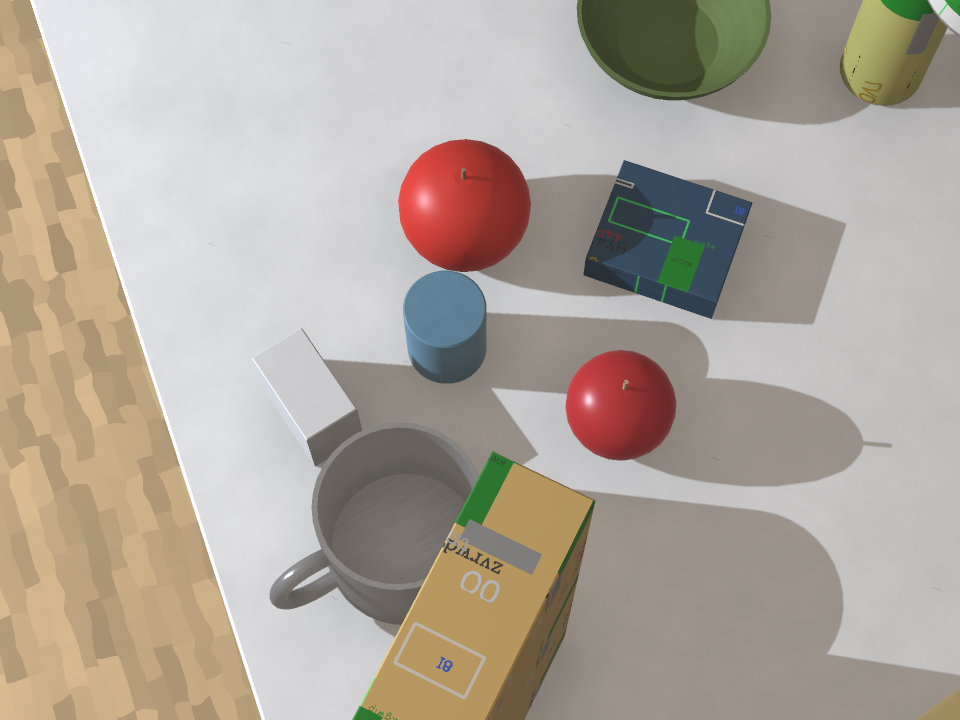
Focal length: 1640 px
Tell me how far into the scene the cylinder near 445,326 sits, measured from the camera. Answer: Approximately 930 millimetres.
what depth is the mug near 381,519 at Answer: Approximately 949 millimetres.
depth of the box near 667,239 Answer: Approximately 986 millimetres.
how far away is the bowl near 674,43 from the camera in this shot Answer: Approximately 1061 millimetres.
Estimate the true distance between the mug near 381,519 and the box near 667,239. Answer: Approximately 240 millimetres.
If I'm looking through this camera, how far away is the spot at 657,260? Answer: Approximately 981 millimetres.
